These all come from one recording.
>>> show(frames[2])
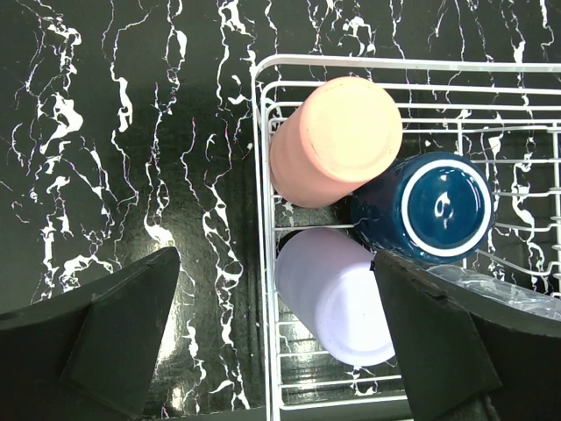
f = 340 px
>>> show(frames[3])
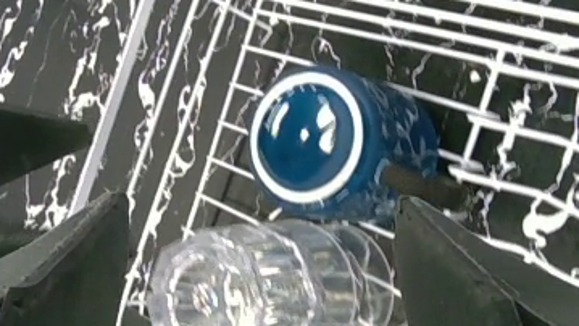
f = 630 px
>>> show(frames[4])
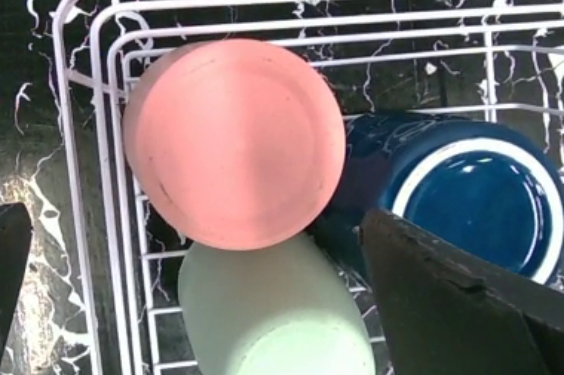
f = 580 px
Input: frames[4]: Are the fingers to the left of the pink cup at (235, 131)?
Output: Yes
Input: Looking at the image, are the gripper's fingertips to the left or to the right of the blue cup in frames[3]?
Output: Left
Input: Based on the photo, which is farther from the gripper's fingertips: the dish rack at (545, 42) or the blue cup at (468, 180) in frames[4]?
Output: The dish rack
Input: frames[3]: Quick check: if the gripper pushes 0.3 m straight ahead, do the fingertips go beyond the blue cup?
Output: Yes
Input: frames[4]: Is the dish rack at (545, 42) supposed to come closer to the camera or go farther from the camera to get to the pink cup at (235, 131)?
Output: Closer
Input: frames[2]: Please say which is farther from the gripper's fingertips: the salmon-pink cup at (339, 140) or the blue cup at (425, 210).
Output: The blue cup
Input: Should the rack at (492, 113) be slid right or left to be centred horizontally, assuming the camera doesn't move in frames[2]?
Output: Left
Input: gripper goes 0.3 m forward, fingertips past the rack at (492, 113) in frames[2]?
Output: Yes
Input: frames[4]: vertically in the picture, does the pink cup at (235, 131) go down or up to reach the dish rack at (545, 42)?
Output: Up
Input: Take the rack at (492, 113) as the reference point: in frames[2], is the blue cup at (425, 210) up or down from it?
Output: Down
